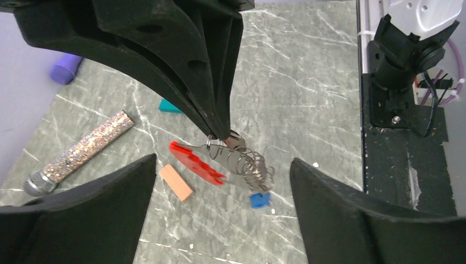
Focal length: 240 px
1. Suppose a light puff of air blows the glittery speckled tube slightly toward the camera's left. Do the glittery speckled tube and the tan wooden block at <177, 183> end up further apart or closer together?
further apart
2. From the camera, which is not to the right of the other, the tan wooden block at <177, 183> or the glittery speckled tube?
the glittery speckled tube
